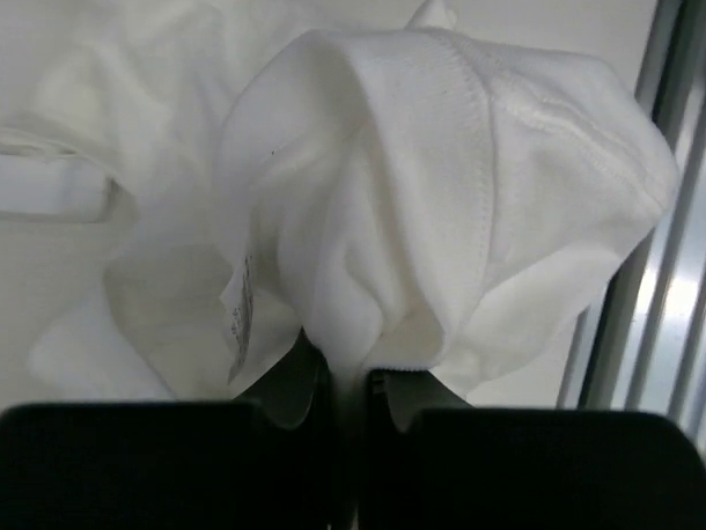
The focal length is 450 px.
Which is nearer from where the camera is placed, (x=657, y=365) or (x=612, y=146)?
(x=612, y=146)

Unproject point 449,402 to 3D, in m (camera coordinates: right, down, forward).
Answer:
(0.016, 0.023, 0.075)

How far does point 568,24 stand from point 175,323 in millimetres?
292

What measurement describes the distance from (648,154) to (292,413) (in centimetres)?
10.0

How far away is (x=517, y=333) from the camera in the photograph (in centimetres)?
11.6

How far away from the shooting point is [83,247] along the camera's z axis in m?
0.251

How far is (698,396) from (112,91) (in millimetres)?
396

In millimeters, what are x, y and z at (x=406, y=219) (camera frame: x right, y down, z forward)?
(10, -9, 87)

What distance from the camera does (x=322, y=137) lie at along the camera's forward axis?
0.314 feet

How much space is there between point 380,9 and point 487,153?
211 mm

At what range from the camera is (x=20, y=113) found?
246 mm

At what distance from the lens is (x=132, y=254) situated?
250 millimetres

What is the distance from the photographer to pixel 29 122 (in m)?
0.246

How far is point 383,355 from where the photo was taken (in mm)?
93

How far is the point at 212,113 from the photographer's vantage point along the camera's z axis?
0.816 ft

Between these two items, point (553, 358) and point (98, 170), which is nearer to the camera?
point (98, 170)

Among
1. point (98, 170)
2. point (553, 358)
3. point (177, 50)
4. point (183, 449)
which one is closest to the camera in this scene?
point (183, 449)

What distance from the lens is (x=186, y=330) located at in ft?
0.849

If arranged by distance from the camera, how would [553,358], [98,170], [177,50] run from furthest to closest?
[553,358] > [177,50] > [98,170]

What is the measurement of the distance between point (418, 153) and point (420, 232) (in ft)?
0.050

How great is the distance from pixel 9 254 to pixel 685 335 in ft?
1.326

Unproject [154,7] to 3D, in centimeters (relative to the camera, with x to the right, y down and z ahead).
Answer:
(-10.8, -14.1, 24.6)

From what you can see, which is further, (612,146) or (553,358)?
(553,358)
